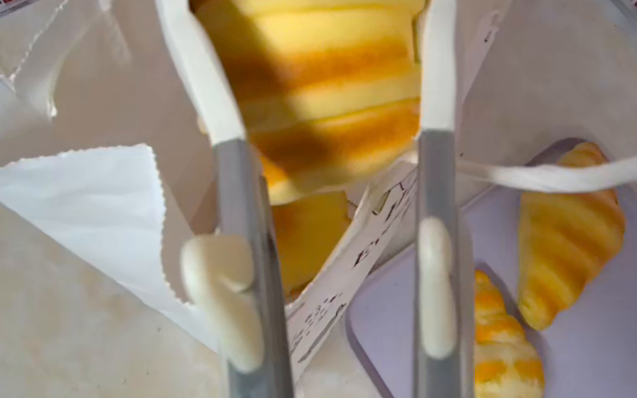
What's the camera's distance to the spot at pixel (546, 387)?
39.1 cm
How far away from the viewer does the spot at pixel (13, 18) sit?
47.5 cm
Depth estimate for the spot at pixel (591, 219), please.
39.1 cm
